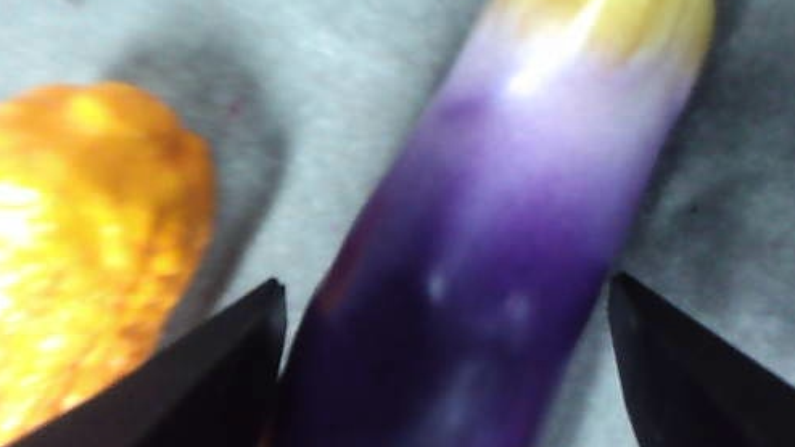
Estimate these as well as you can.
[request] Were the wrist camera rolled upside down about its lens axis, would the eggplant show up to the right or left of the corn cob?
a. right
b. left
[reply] b
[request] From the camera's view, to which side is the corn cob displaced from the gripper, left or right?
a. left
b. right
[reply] a
